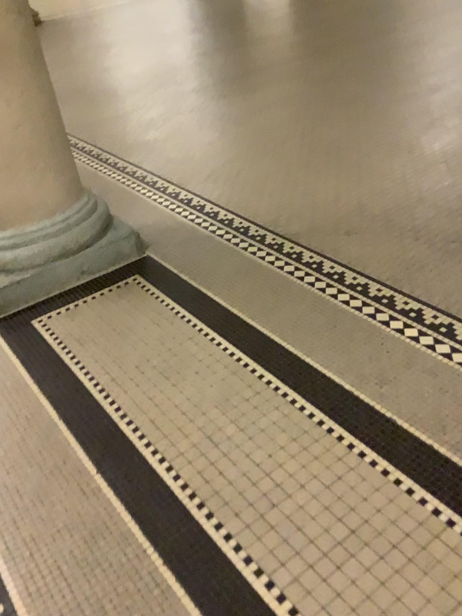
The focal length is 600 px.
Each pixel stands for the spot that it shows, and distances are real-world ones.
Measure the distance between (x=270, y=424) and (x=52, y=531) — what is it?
65 cm

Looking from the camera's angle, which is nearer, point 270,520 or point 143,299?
point 270,520

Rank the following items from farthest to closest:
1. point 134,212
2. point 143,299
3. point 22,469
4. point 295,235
1. point 134,212
2. point 295,235
3. point 143,299
4. point 22,469

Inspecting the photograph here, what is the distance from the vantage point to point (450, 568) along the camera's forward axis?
1.32 m

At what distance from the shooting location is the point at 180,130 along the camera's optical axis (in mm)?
4182

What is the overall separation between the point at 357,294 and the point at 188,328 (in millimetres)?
650

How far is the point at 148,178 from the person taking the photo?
3.52 m

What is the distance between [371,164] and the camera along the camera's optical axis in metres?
3.25

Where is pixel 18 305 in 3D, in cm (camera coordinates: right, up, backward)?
(-87, 1, -246)

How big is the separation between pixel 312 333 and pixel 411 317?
35 cm

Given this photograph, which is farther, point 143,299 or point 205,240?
point 205,240

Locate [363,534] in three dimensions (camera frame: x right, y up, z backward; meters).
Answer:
(0.31, -0.53, -1.41)

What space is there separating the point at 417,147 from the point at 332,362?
192cm

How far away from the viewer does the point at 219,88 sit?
495cm

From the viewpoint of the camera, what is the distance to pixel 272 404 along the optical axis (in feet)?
5.96

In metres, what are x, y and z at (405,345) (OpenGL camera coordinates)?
(0.58, -0.12, -1.97)

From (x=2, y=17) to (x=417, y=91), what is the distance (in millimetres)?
3067

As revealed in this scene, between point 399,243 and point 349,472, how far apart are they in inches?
49.3

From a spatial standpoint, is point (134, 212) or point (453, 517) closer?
point (453, 517)

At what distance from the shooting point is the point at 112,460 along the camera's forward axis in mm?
1701

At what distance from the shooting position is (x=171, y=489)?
159 centimetres

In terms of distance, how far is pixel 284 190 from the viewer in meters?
3.12

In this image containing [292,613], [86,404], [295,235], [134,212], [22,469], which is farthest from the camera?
[134,212]
